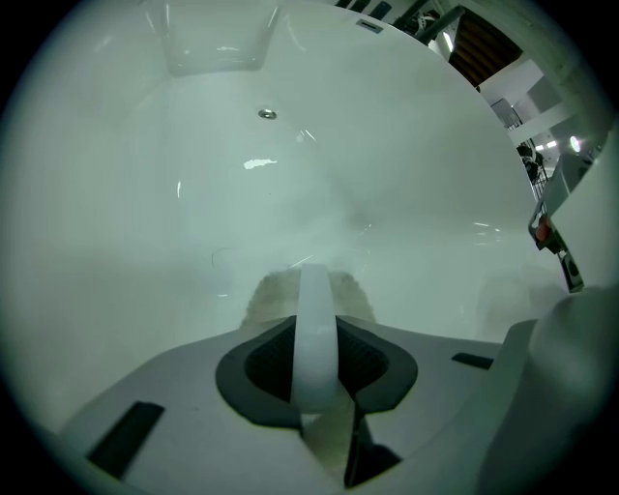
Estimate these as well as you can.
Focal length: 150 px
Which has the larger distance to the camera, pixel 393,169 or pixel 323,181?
Pixel 323,181
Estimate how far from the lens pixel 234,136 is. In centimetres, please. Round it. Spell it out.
Thirty-two centimetres
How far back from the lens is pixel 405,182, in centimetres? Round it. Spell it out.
Thirty centimetres
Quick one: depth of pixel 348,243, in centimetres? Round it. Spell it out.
Thirty-five centimetres
